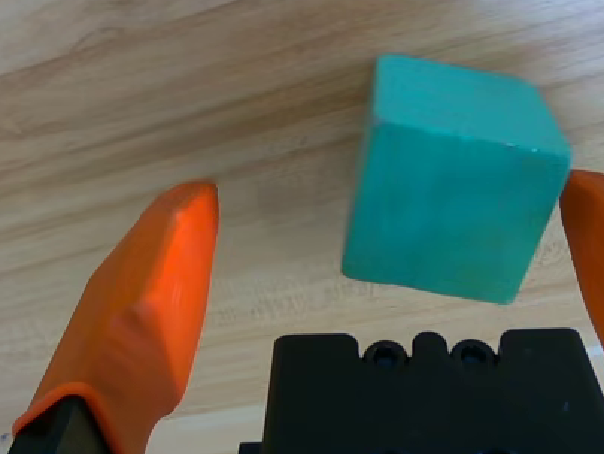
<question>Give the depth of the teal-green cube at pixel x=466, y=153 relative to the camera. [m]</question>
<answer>0.116</answer>
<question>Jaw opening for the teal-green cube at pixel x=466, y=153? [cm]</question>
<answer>4.1</answer>
